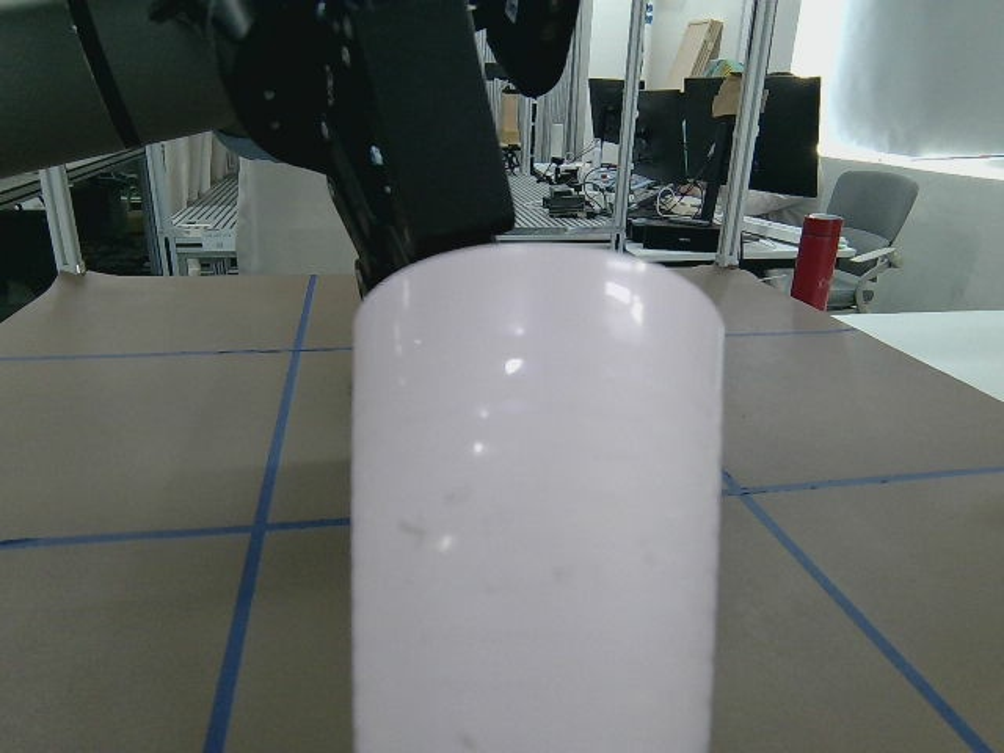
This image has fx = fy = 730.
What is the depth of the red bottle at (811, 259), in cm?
121.0
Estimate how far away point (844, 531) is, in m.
0.572
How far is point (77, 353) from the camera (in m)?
0.888
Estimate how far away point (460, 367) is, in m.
0.137
